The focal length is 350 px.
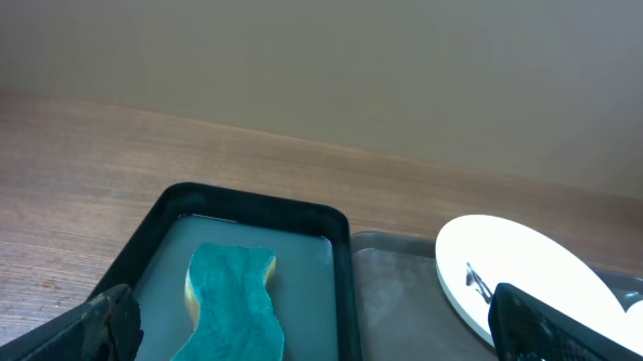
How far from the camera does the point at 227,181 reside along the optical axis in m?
0.451

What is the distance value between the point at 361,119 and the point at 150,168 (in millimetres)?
341

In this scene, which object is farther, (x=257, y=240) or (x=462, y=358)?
(x=257, y=240)

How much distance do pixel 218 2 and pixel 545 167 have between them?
2.085 feet

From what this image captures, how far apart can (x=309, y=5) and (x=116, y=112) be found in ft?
1.133

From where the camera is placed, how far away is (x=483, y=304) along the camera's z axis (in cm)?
34.1

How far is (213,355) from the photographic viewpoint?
22.1cm

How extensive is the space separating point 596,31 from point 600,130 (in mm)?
178

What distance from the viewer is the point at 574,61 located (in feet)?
1.832

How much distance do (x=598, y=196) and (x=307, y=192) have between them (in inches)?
22.80

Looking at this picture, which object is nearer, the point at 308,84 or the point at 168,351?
the point at 168,351

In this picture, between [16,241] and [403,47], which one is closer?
[16,241]

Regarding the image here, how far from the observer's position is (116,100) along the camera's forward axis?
574 mm

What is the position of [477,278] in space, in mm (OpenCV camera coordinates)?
(163, 102, 369)

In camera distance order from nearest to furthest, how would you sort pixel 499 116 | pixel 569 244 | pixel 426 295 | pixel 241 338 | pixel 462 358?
pixel 241 338 < pixel 462 358 < pixel 426 295 < pixel 569 244 < pixel 499 116

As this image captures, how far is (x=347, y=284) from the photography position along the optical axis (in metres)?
0.311

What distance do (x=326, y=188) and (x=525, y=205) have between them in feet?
1.100

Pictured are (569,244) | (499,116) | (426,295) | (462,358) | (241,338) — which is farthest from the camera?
(499,116)

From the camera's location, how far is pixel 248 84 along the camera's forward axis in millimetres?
566

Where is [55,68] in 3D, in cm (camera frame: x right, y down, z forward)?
(-42.3, -17.8, 54.5)

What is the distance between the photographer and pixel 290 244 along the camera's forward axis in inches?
14.53

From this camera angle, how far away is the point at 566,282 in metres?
0.381

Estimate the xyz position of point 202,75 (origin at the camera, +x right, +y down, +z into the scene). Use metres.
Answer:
(-0.191, -0.168, 0.557)
